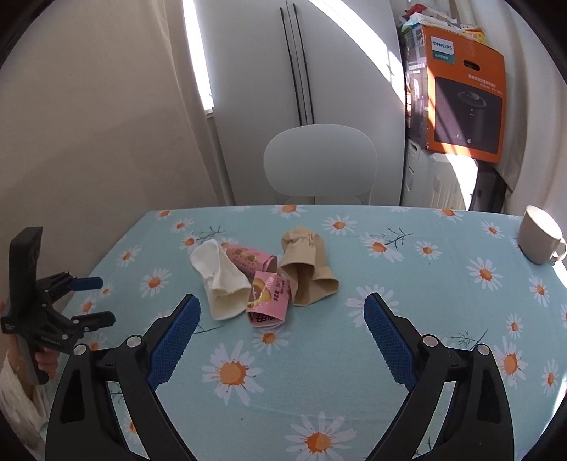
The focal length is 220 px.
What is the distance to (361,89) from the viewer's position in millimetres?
783

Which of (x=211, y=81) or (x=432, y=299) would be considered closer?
(x=432, y=299)

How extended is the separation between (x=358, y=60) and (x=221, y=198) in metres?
1.031

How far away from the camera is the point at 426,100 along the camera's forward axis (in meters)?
0.555

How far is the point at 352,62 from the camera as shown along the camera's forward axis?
0.705 m

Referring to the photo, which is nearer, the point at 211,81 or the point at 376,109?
the point at 376,109

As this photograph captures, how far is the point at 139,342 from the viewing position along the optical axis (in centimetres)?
6.5

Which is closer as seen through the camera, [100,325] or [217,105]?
[100,325]

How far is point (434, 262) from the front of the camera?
0.776 ft

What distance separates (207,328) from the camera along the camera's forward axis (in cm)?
22.1

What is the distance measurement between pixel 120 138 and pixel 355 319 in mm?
604

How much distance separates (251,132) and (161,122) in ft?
1.982

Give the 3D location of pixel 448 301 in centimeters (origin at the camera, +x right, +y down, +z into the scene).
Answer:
(19.7, 7.4, 18.7)

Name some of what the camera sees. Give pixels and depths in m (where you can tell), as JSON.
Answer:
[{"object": "white cup", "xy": [540, 236]}, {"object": "crumpled white paper bag", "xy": [222, 280], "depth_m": 0.224}, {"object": "pink snack wrapper", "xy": [268, 301], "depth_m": 0.211}, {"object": "crushed brown paper bag", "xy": [307, 270], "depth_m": 0.232}, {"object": "daisy-print tablecloth", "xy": [408, 284], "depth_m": 0.223}, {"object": "white chair", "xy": [319, 163], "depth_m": 0.710}]

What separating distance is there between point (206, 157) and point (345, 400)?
112.0 centimetres

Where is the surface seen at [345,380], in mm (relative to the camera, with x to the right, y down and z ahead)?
(59, 126, 156)

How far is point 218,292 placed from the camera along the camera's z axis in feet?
0.699

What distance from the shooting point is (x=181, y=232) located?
15.49 inches
